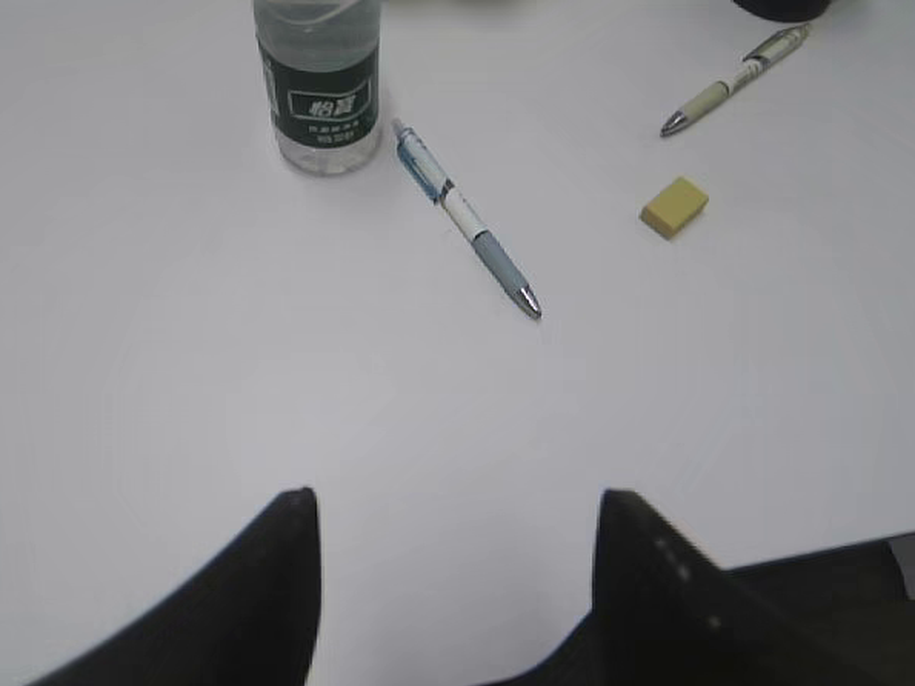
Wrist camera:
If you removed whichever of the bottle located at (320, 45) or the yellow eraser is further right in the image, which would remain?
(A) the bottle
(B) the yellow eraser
(A)

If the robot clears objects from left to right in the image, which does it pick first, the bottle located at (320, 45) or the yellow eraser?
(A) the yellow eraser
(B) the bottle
(B)

